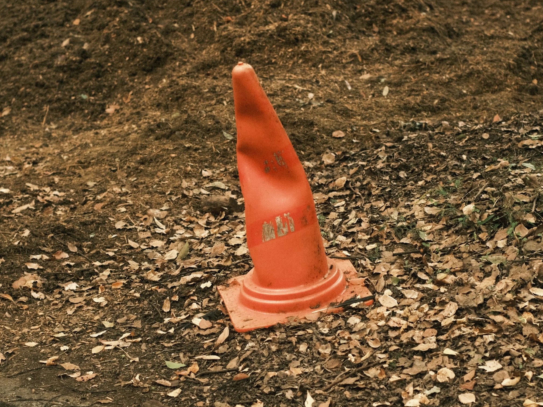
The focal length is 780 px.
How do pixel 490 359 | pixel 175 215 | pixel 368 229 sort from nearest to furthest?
pixel 490 359, pixel 368 229, pixel 175 215

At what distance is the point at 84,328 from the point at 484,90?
395 cm

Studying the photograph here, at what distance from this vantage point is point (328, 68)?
6.92 metres

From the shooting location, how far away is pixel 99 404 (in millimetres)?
3239

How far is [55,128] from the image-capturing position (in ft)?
22.4

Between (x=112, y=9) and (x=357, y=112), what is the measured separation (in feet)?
9.77

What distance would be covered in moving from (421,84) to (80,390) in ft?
13.5

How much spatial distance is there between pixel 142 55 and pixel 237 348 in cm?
437

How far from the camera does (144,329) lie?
152 inches

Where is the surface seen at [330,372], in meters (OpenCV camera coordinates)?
(0.25, 0.70, 3.26)

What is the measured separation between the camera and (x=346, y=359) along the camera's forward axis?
3.32 meters

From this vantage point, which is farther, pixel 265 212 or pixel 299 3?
pixel 299 3

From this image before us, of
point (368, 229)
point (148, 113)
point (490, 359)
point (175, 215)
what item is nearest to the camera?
point (490, 359)

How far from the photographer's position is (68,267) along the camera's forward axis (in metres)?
4.55

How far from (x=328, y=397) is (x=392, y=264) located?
3.27 feet

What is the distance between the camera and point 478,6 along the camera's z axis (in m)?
8.49

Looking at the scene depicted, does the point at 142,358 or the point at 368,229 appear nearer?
the point at 142,358

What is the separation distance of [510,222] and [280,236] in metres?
1.18

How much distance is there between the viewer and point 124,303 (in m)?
4.15

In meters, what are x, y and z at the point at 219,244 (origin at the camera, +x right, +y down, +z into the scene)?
(-0.31, 0.24, 4.61)

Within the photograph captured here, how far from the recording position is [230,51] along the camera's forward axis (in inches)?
282

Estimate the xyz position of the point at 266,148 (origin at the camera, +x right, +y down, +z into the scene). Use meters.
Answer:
(-0.02, -0.24, 3.47)

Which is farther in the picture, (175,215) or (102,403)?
(175,215)
